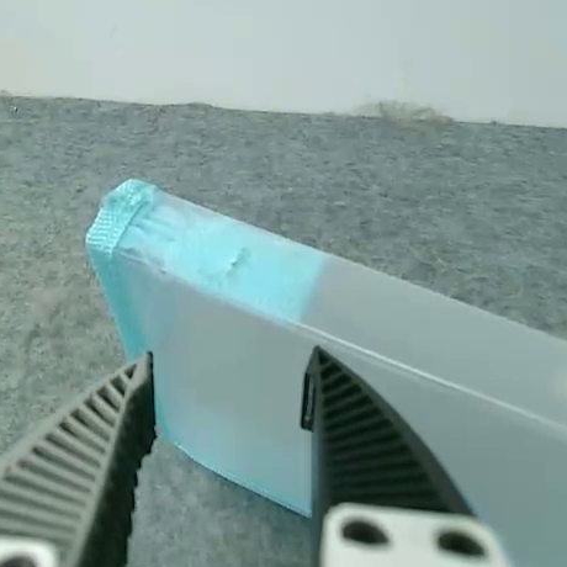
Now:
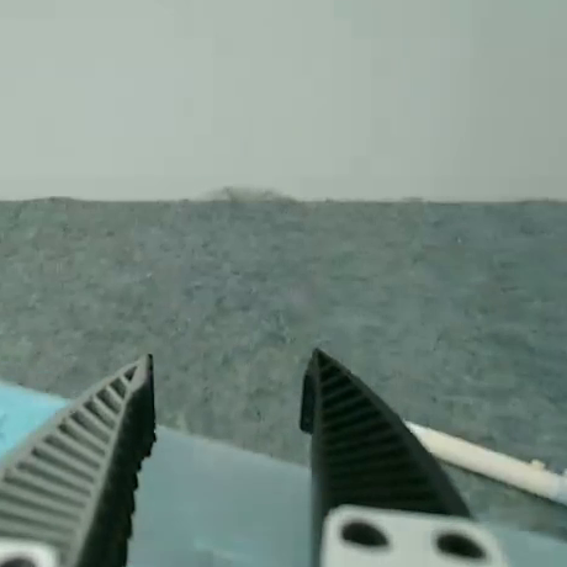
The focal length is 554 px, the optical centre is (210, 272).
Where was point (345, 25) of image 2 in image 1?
out of view
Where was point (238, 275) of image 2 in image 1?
[386, 198]
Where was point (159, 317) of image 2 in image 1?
[298, 235]
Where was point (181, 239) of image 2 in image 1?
[324, 155]
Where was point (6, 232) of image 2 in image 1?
[146, 136]
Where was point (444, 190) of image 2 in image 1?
out of view
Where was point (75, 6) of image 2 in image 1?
out of view
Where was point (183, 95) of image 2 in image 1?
out of view
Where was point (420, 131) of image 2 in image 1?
out of view
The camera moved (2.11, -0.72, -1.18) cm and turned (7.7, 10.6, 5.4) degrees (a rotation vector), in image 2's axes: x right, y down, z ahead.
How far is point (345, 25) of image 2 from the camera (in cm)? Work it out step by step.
In image 1: out of view, so can't triangulate
Depth by eye ≈ 42.2 cm
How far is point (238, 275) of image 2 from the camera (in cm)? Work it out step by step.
In image 1: (386, 198)
Lens distortion: small
With the camera's turn undone = (386, 198) rotated by (-7.7, -10.6, -5.4) degrees = (273, 264)
Parallax in x = 273 - 238 = 35 px
Pixels from centre = 273 - 210 = 63 px
Depth = (focal length · move right - pixels from centre · move ahead) / parallax = (554 · 2.11 - 63 · (-1.18)) / 35 = (1168.94 - (-74.34)) / 35 = 1243.28 / 35 = 35.5 cm
